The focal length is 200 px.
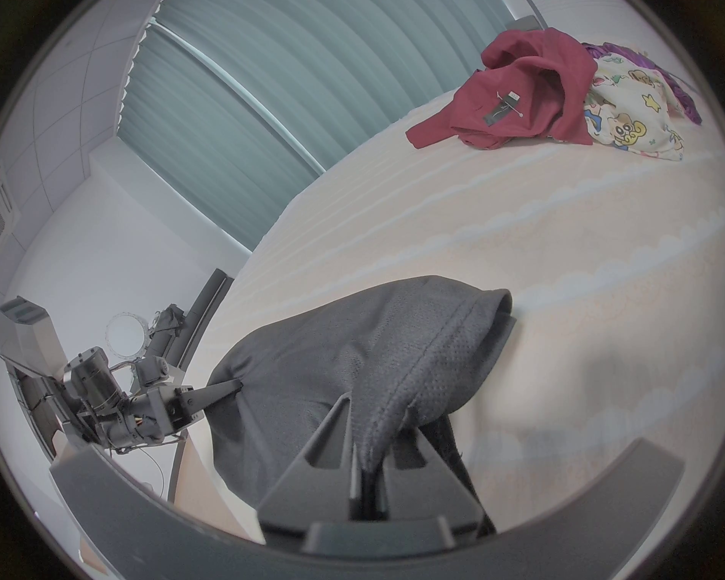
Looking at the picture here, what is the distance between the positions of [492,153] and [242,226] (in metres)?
2.478

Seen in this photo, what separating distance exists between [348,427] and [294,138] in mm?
1758

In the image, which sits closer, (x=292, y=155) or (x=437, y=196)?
(x=437, y=196)

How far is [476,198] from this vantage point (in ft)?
0.537

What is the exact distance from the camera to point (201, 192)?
1.664m

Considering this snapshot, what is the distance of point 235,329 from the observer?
43.2cm

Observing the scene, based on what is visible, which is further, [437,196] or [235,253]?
[235,253]

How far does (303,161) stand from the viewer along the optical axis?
1383mm

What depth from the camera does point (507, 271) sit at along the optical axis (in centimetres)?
11.1

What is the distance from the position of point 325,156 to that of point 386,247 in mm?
1539

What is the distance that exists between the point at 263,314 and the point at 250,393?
0.630 ft

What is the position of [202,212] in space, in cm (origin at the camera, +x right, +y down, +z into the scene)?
(-195.8, -94.6, 190.8)

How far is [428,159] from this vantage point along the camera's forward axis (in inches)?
11.11

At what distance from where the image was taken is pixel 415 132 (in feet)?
1.012

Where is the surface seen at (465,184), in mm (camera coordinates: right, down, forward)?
(113, -115, 185)

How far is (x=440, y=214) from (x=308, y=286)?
199 millimetres

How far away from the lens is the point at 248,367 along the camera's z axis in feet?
0.682

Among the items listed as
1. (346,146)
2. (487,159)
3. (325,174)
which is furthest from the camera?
(346,146)

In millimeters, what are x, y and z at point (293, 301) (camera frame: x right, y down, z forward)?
(-106, 18, 291)

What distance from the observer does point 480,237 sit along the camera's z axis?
0.455 feet

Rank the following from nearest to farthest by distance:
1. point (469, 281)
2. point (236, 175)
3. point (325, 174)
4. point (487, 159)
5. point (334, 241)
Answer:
point (469, 281), point (487, 159), point (334, 241), point (325, 174), point (236, 175)

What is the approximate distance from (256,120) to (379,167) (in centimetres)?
148.7
